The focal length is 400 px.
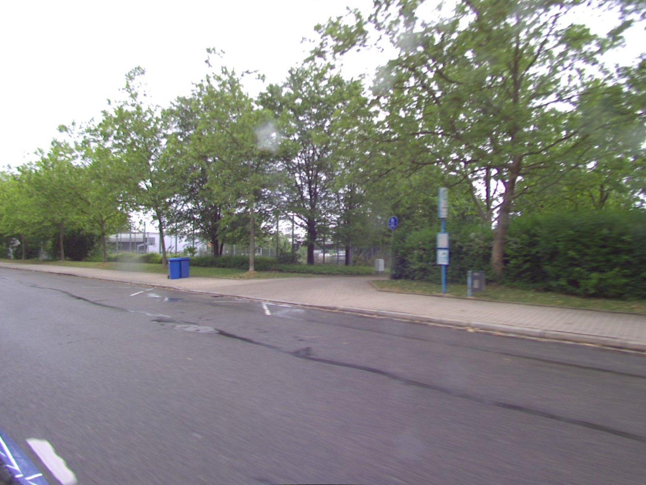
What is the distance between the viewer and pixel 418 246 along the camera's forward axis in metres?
16.4

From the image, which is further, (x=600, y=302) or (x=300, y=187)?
(x=300, y=187)

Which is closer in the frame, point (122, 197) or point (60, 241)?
point (122, 197)

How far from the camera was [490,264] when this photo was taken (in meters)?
14.0

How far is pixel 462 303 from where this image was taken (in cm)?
1131

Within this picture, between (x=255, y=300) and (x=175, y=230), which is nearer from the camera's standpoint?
(x=255, y=300)

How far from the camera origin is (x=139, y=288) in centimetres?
1704

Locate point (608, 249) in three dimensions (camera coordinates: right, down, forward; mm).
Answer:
(7654, 199, 10856)

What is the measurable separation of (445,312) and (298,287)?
288 inches

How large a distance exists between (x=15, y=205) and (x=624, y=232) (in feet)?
156

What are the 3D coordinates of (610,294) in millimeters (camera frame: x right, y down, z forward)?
(7833, 1374, 11048)

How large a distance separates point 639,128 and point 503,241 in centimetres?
481

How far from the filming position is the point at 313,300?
12503 millimetres

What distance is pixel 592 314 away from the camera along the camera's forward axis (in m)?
9.42

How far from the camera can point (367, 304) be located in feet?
37.6

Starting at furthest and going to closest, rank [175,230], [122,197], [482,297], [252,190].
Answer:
1. [175,230]
2. [122,197]
3. [252,190]
4. [482,297]

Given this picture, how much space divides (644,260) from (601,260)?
3.02 feet

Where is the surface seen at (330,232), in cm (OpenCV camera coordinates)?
(43, -60, 2454)

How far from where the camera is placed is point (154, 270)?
27189 mm

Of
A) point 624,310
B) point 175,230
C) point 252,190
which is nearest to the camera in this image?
point 624,310

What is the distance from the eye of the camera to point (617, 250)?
10849mm

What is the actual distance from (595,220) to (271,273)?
16.0 metres

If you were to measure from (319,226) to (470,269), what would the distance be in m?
10.8
